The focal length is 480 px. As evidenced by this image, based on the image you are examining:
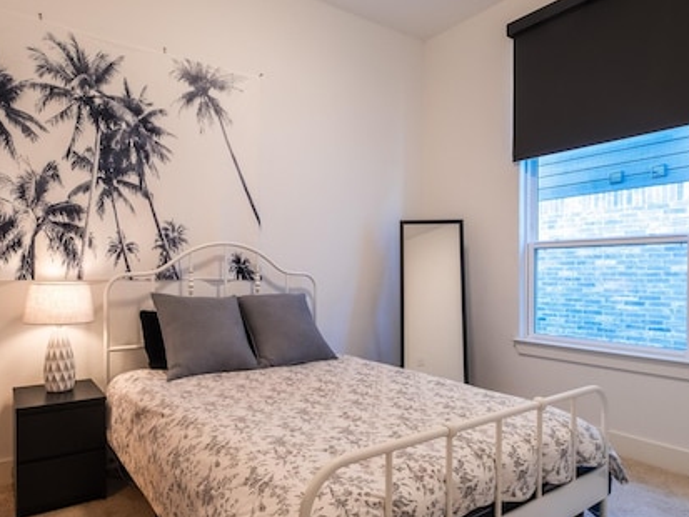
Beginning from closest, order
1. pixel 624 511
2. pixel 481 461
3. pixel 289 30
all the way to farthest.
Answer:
pixel 481 461 → pixel 624 511 → pixel 289 30

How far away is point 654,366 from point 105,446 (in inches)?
120

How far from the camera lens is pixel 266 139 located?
3.32 meters

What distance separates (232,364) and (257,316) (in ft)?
1.25

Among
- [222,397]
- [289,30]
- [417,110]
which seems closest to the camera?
[222,397]

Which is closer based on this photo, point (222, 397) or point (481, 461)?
point (481, 461)

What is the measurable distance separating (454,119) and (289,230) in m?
1.70

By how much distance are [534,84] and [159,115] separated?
252 cm

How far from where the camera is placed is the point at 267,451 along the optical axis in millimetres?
1402

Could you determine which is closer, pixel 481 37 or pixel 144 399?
pixel 144 399

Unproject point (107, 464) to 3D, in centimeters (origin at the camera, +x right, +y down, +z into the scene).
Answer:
(-124, 108, 238)

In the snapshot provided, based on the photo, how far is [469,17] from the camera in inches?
155

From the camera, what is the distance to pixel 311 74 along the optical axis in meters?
3.59

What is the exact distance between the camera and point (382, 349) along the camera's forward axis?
393 cm

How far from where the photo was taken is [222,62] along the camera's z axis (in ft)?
10.3

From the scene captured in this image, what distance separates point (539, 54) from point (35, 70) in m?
3.15

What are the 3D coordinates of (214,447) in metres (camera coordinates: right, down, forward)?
(-0.41, 0.60, 1.46)

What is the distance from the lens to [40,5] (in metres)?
2.48

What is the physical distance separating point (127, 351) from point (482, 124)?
302 cm

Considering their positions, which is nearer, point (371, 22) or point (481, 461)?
point (481, 461)

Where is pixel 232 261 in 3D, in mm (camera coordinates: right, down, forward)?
(-745, 19, 3114)

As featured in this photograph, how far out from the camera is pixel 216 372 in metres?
2.38

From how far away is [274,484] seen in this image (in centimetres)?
121
